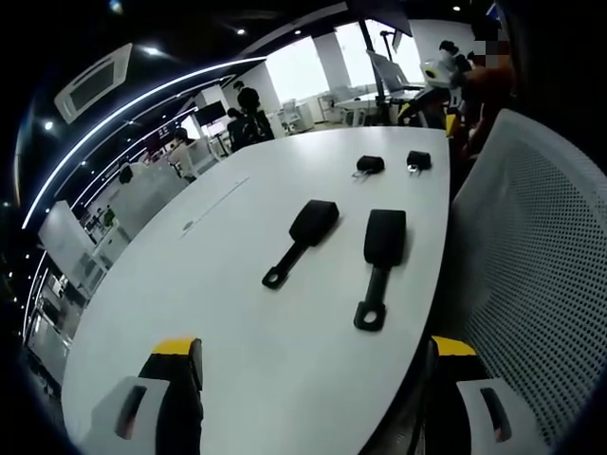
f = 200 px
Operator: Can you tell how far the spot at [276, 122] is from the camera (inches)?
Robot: About 134.7 in.
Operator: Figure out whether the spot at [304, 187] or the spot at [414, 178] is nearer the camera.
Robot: The spot at [414, 178].
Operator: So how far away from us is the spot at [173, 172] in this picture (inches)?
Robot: About 37.1 in.
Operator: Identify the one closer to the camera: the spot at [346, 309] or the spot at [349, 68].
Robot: The spot at [346, 309].
